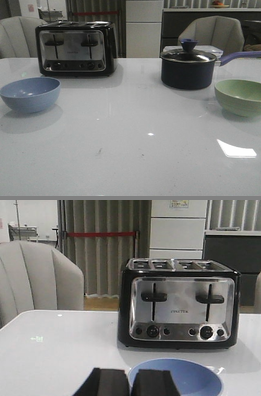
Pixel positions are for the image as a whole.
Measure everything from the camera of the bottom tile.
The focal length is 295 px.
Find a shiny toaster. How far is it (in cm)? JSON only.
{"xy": [179, 303], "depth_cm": 61.8}
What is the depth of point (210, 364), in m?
0.595
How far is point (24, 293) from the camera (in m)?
1.559
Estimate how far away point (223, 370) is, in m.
0.572
